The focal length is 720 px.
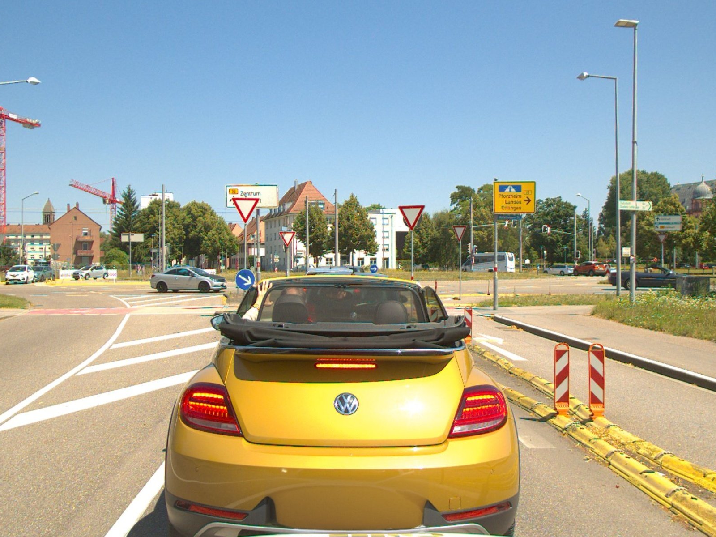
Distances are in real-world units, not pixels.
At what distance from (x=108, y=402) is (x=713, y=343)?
1072 centimetres

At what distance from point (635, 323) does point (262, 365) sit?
51.3ft

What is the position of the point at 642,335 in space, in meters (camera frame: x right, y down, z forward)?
(5.85, 1.32, 14.95)

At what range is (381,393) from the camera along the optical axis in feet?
11.0

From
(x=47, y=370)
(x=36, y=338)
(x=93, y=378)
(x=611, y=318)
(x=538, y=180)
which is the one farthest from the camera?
(x=538, y=180)

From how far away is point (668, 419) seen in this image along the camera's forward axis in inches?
295

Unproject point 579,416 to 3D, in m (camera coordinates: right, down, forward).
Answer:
(2.25, 1.43, 7.40)

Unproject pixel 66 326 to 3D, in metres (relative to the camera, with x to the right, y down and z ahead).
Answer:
(-8.05, 1.53, 19.86)

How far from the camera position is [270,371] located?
135 inches

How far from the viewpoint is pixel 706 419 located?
7525 millimetres

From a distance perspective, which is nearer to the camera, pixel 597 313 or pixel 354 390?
pixel 354 390

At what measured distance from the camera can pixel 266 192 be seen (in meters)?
25.4

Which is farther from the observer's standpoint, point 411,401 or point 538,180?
point 538,180

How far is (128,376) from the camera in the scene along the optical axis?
10267 mm

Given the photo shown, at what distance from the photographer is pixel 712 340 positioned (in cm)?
1371

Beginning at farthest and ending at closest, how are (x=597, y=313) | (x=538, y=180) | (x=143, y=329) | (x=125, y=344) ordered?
(x=538, y=180) > (x=597, y=313) > (x=143, y=329) > (x=125, y=344)

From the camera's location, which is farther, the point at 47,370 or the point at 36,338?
the point at 36,338

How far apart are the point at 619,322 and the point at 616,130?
58.2ft

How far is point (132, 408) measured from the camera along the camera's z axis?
306 inches

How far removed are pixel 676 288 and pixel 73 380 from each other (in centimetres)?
2081

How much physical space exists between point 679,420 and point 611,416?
66cm

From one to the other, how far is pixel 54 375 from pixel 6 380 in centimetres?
67

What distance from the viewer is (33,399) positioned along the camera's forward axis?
841cm
